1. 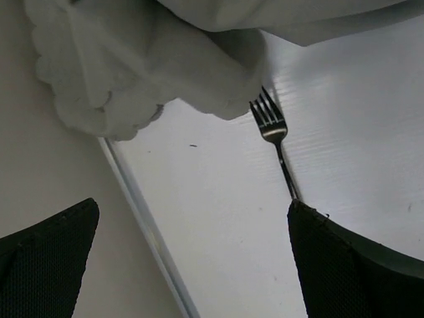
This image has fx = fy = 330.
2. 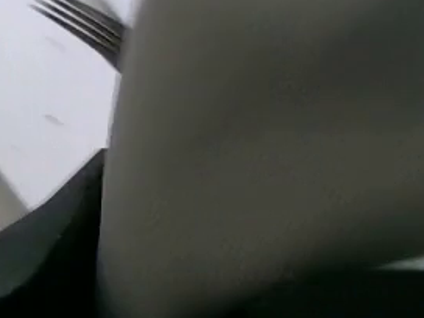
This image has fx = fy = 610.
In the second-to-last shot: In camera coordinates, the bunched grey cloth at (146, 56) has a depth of 20.0 cm.
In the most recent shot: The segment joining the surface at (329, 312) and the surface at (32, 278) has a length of 5.0 cm.
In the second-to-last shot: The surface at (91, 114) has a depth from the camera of 41.5 cm.
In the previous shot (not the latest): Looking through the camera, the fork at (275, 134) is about 32.0 cm away.
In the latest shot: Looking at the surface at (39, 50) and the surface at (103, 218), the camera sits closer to the surface at (103, 218).
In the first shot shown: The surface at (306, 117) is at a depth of 30.6 cm.
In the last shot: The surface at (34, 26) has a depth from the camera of 36.3 cm.
